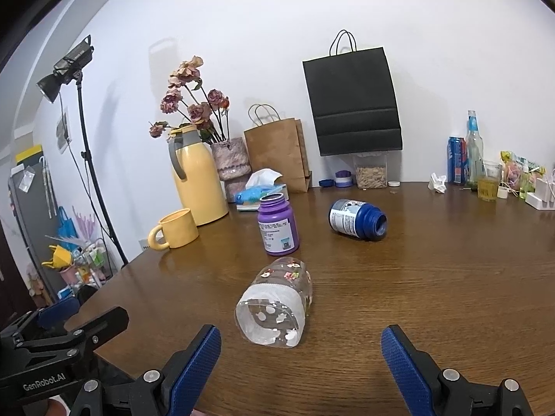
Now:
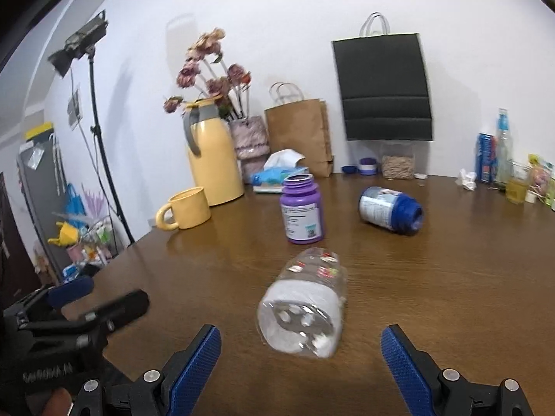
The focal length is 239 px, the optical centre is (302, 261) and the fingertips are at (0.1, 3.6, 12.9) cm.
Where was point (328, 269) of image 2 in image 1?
[292, 274]
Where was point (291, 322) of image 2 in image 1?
[266, 320]
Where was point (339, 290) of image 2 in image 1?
[304, 290]
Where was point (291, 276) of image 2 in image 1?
[262, 281]
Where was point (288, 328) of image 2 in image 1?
[264, 326]
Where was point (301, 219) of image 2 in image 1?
[275, 234]
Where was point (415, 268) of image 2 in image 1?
[381, 269]
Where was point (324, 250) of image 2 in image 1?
[293, 259]
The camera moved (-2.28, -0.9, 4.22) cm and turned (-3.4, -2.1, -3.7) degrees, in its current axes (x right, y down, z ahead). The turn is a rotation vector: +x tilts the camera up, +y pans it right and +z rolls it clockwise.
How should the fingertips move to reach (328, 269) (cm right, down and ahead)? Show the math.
Match in image 1: (292, 274)
Lens distortion: small
Corrected for the turn = (292, 274) rotated by (3.4, 2.1, 3.7) degrees = (300, 259)
Parallax in x = 300 - 328 = -28 px
Pixels from centre = 300 - 302 = -2 px
Depth = (focal length * move right - pixels from centre * move ahead) / parallax = (239 * (-2.28) - (-2) * 4.22) / (-28) = (-544.92 - (-8.44)) / (-28) = -536.48 / (-28) = 19.2 cm
Right of the camera = (x - centre x) * depth / focal length = (328 - 302) * 19.2 / 239 = 2.1 cm
Down from the camera = (y - centre y) * depth / focal length = (269 - 261) * 19.2 / 239 = 0.6 cm
From the fingertips = (right, down, depth) - fingertips = (2.1, 0.6, 19.2) - (0.1, 3.6, 12.9) = (2.0, -3.0, 6.3) cm
Would closing now pinch that exact spot? no
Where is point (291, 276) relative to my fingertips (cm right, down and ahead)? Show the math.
Match in image 1: (262, 281)
Lens distortion: small
Corrected for the turn = (262, 281) rotated by (3.4, 2.1, 3.7) degrees = (270, 264)
Parallax in x = 270 - 291 = -21 px
Pixels from centre = 270 - 302 = -32 px
Depth = (focal length * move right - pixels from centre * move ahead) / parallax = (239 * (-2.28) - (-32) * 4.22) / (-21) = (-544.92 - (-135.04)) / (-21) = -409.88 / (-21) = 19.5 cm
Right of the camera = (x - centre x) * depth / focal length = (291 - 302) * 19.5 / 239 = -0.9 cm
Down from the camera = (y - centre y) * depth / focal length = (276 - 261) * 19.5 / 239 = 1.2 cm
From the fingertips = (right, down, depth) - fingertips = (-0.9, 1.2, 19.5) - (0.1, 3.6, 12.9) = (-1.0, -2.4, 6.6) cm
Would closing now pinch that exact spot? no
